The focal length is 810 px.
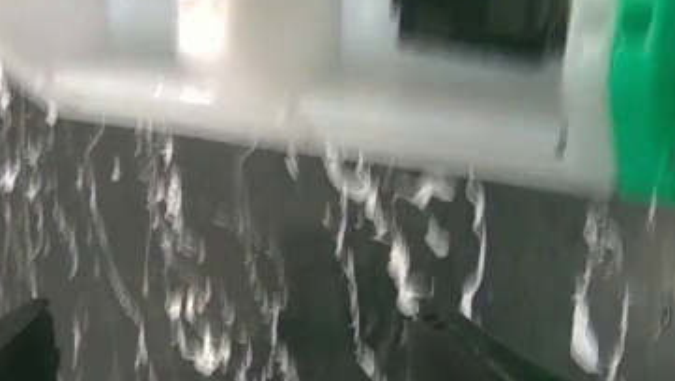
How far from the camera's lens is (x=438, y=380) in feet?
0.421

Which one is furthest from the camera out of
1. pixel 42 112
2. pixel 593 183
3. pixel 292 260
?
pixel 42 112

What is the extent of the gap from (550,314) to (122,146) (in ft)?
0.695

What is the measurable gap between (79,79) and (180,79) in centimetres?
5.0

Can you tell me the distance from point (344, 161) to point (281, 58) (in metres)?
0.064

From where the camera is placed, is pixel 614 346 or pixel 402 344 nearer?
pixel 614 346

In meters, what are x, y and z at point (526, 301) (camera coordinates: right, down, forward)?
(0.071, 0.043, 0.318)

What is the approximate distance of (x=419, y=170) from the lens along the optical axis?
324 millimetres

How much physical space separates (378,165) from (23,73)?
15.4cm

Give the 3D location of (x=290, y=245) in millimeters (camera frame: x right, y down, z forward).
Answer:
(-22, 25, 361)

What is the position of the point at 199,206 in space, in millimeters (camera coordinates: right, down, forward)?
(-66, 8, 379)

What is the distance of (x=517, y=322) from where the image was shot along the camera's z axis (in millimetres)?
322

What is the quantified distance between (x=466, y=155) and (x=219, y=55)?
86mm

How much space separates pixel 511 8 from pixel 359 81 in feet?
0.187

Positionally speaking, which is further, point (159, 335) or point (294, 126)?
point (159, 335)

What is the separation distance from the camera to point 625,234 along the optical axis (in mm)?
295

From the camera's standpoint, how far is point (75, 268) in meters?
0.429

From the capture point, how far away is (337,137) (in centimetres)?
28.9

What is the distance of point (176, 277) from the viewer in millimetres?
397

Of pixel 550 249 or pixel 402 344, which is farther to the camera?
pixel 402 344

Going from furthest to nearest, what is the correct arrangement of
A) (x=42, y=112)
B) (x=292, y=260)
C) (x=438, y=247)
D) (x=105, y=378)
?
1. (x=105, y=378)
2. (x=42, y=112)
3. (x=292, y=260)
4. (x=438, y=247)

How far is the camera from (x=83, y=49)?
354mm

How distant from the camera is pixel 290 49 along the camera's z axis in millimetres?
293
